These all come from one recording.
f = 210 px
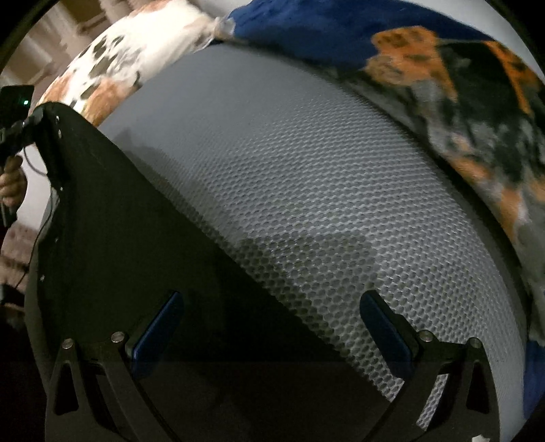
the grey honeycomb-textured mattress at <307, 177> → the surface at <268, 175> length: 29 millimeters
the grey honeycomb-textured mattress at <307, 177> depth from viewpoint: 149 millimeters
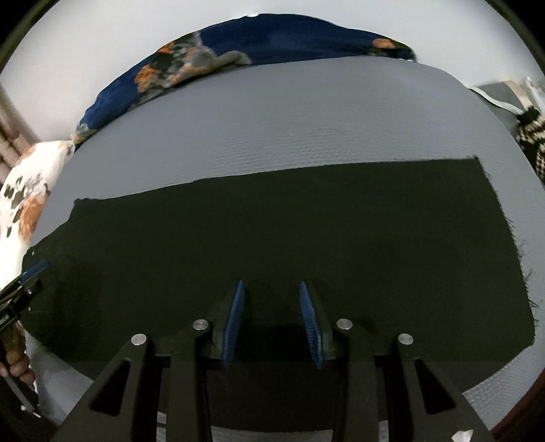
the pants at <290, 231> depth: 141 millimeters
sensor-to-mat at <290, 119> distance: 215 millimeters
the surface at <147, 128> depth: 301 millimeters
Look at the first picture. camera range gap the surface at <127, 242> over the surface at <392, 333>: 64 millimeters
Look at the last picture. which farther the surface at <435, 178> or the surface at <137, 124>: the surface at <137, 124>
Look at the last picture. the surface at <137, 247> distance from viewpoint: 166 millimeters
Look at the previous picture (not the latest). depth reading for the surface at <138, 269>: 128 millimeters
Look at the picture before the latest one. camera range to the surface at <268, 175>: 157 millimeters
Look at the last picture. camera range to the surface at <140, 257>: 160 millimeters
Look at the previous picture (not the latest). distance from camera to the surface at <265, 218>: 146 millimeters
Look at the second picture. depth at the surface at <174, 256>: 152 millimeters
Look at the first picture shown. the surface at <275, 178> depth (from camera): 155 millimeters
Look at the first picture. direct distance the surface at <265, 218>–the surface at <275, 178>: 34 millimeters
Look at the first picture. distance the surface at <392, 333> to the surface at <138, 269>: 159 millimeters
